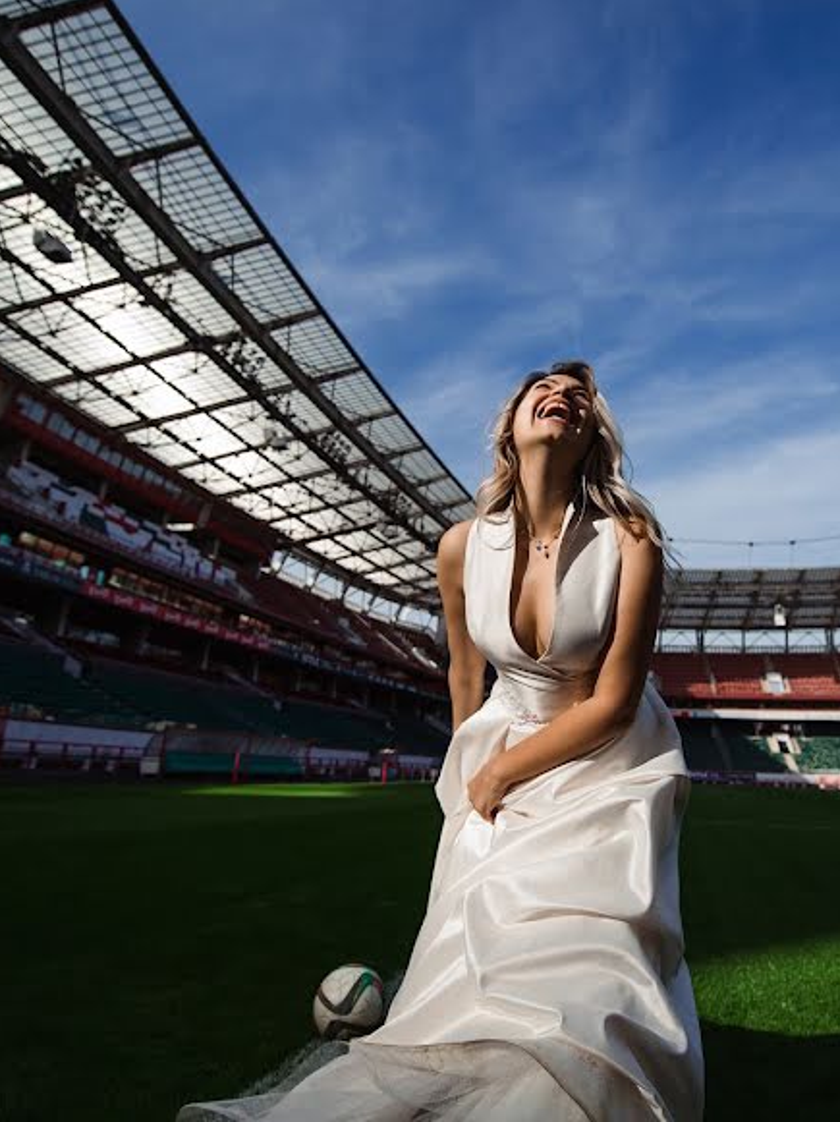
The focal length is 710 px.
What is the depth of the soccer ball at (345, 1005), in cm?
212.7
